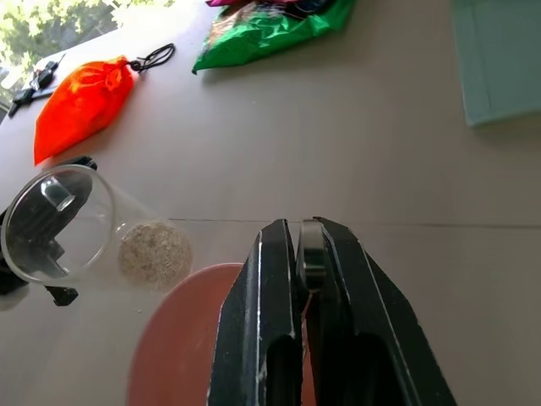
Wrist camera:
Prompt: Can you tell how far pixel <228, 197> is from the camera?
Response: around 32.0 centimeters

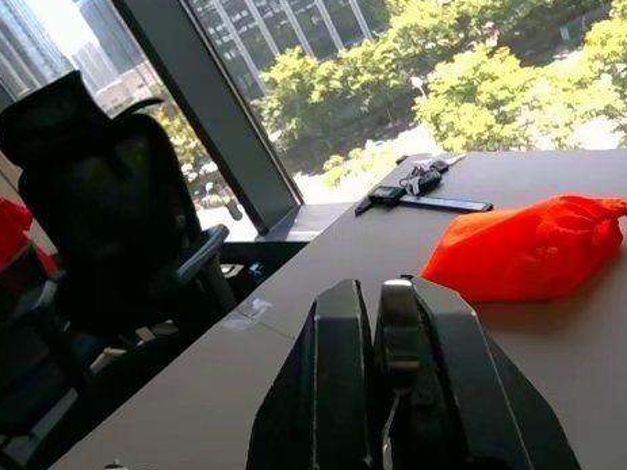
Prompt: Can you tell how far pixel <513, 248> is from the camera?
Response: around 46.5 centimeters

